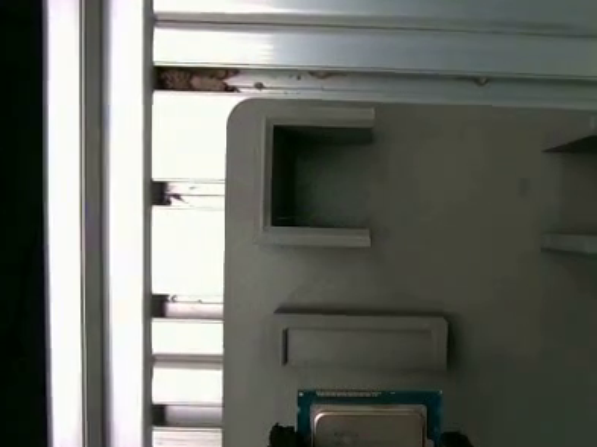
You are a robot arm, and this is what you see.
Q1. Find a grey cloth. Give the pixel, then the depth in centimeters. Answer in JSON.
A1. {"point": null, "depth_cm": null}

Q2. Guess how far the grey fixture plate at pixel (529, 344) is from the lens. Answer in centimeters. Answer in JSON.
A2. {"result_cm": 20.2}

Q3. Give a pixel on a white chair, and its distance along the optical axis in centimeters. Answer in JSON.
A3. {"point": null, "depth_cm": null}

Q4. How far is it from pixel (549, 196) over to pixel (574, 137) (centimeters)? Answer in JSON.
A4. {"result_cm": 2.8}

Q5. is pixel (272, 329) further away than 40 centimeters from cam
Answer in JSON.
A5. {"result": false}

